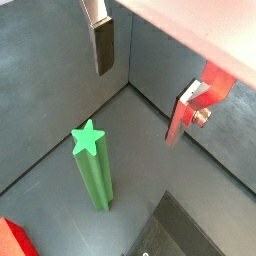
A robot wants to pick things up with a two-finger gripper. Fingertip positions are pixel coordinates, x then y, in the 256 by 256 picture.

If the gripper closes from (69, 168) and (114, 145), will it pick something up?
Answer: Yes

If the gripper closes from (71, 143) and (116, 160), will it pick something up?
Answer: Yes

